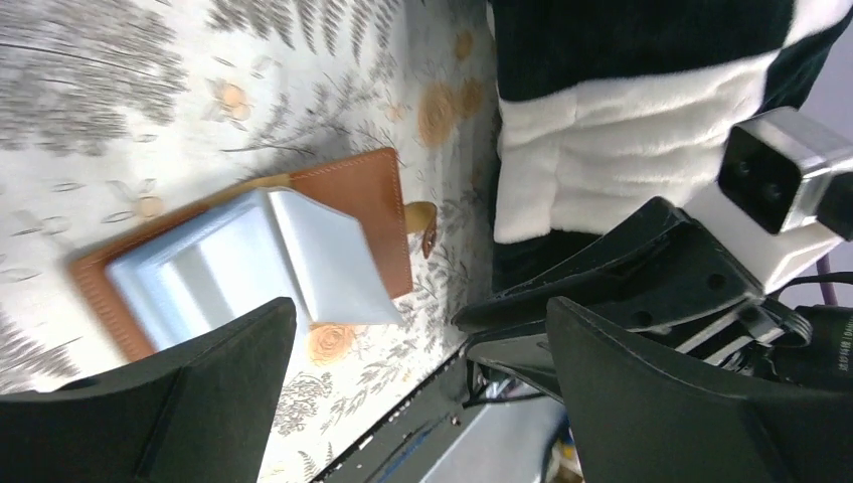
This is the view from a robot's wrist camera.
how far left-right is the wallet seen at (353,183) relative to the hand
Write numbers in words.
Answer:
Left by four centimetres
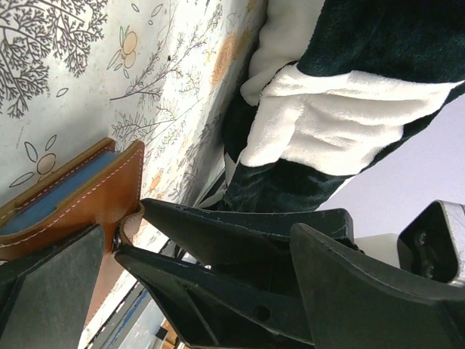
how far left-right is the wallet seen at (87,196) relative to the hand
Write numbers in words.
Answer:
Left by four centimetres
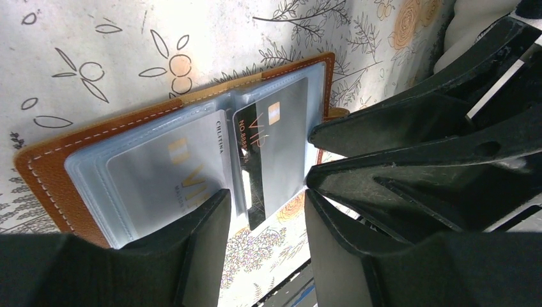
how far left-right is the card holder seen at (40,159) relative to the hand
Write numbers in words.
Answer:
Left by seven centimetres
